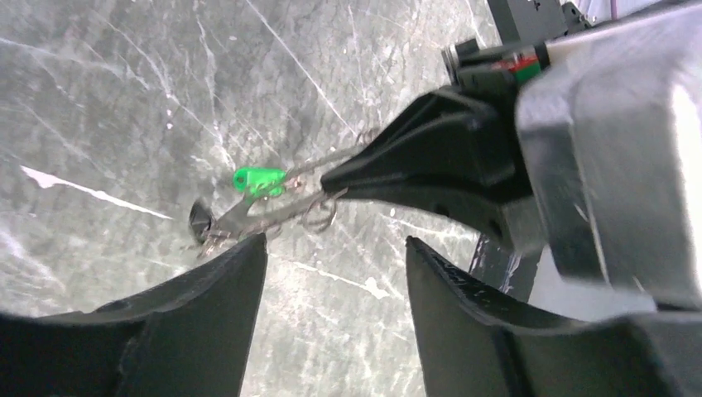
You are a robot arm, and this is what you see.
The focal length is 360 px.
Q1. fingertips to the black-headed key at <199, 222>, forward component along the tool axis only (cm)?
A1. About 9.2 centimetres.

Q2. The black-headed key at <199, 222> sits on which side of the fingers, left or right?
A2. Left.

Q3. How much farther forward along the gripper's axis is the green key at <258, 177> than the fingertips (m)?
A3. About 0.135 metres.

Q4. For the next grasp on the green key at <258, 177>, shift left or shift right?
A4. Left.

